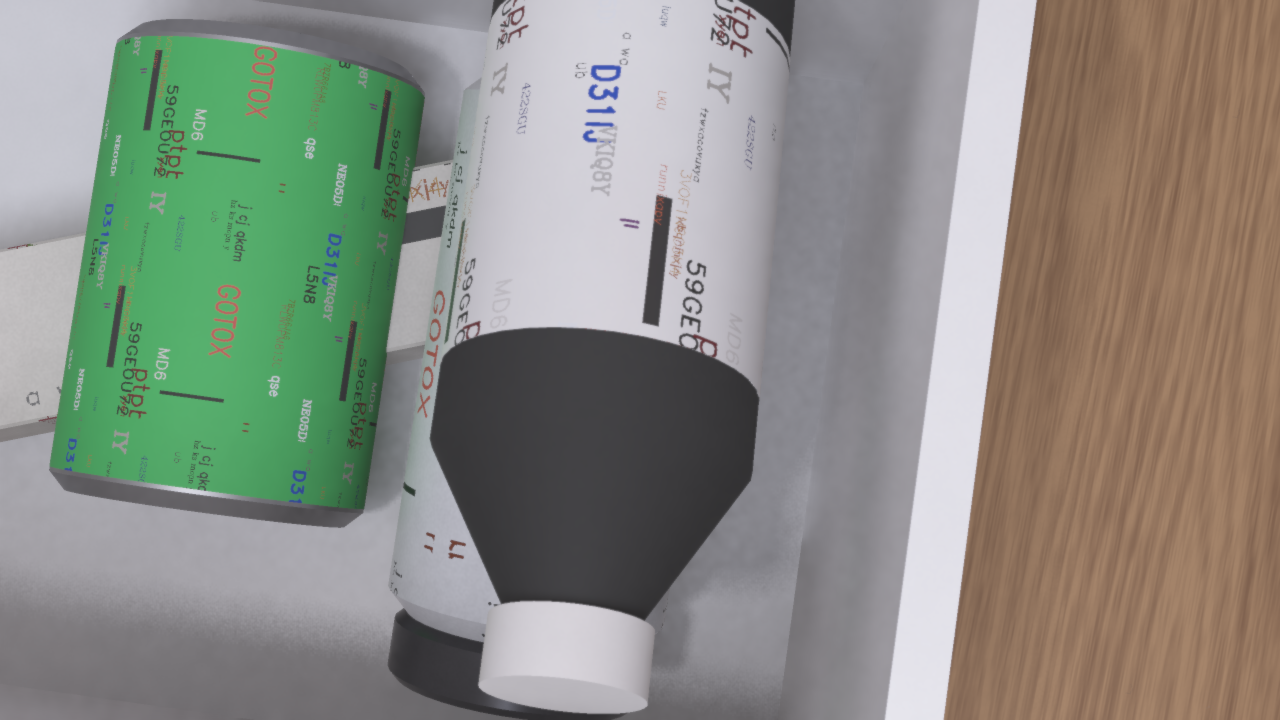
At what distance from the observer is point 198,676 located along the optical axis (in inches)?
21.30

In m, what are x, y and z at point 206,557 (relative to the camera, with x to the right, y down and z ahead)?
(-0.110, 0.050, 0.543)

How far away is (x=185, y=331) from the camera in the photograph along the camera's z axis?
0.473 metres

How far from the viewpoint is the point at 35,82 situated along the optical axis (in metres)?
0.551

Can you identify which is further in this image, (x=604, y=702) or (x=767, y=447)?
(x=767, y=447)

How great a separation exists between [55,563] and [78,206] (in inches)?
3.60

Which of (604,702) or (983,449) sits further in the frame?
(983,449)

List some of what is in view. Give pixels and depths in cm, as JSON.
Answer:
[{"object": "can", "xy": [238, 274], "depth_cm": 47.4}]

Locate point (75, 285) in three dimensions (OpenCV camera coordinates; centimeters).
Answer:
(-13.5, -1.8, 51.0)

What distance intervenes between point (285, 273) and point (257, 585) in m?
0.102

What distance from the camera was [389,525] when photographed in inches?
21.39

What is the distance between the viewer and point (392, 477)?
544mm

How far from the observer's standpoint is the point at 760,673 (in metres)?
0.541

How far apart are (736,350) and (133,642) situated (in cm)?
23.0

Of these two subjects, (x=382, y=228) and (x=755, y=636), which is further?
(x=755, y=636)

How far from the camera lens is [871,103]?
0.515m

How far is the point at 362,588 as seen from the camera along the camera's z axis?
0.542 m

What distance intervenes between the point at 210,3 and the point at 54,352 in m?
0.104
